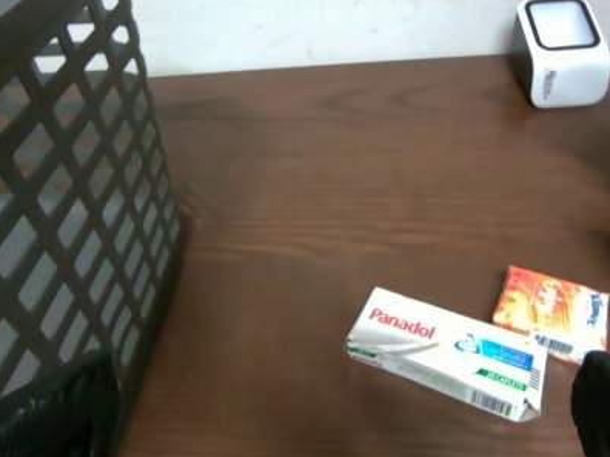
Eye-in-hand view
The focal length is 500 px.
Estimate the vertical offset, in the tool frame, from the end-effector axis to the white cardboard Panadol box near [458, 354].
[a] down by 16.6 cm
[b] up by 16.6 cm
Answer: a
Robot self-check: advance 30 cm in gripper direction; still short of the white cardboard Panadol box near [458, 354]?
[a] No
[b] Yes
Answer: a
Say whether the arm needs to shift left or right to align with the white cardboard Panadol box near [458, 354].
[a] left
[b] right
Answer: b
